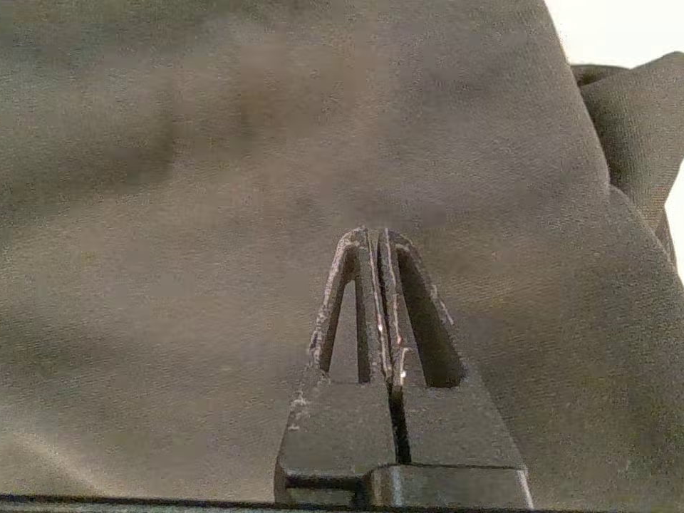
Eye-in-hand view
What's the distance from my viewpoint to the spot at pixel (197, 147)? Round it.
Close to 6 in.
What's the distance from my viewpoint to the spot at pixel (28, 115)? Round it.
Close to 6 in.
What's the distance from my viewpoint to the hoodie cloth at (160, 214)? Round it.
Close to 6 in.
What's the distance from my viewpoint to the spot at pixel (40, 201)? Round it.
Close to 6 in.
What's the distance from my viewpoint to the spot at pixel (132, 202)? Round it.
Close to 6 in.
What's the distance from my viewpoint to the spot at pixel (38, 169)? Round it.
Close to 6 in.
